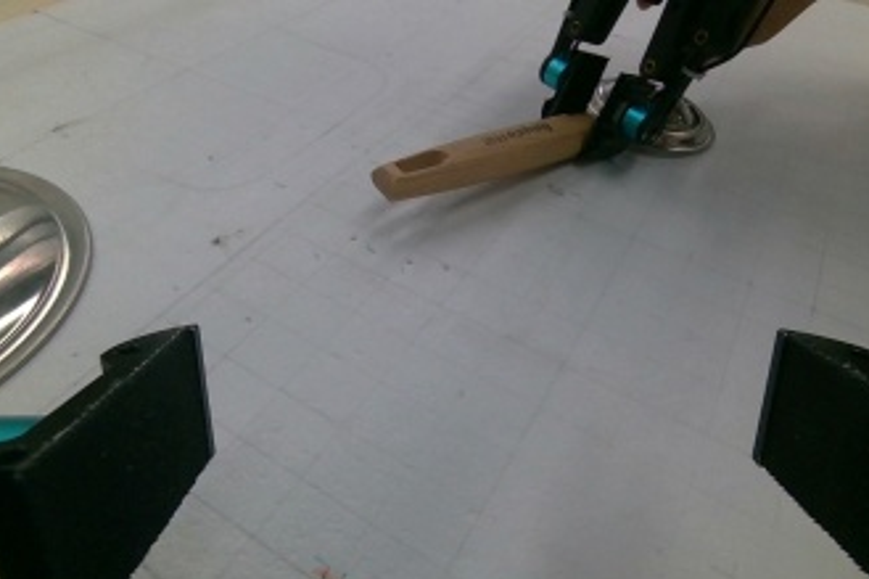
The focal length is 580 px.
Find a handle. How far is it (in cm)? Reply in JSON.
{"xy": [521, 149], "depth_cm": 25.0}
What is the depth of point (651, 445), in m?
0.176
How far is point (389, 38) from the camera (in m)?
0.356
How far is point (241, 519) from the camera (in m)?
0.153
